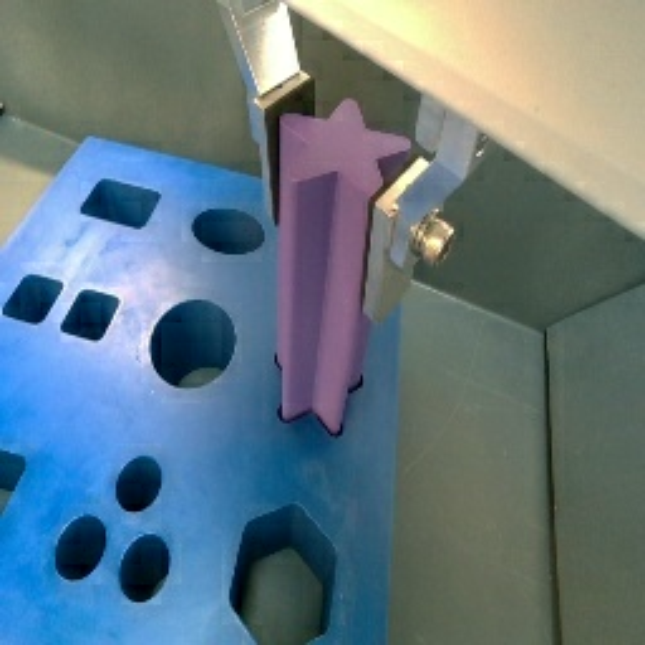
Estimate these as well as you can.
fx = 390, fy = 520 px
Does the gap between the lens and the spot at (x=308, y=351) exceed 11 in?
Nope
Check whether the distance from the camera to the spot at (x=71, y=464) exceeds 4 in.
Yep
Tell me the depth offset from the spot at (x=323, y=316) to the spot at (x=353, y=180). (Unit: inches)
About -1.3 in
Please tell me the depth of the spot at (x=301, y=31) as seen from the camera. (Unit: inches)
About 10.3 in
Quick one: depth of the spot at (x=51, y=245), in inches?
About 8.8 in
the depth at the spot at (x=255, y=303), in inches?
About 8.6 in
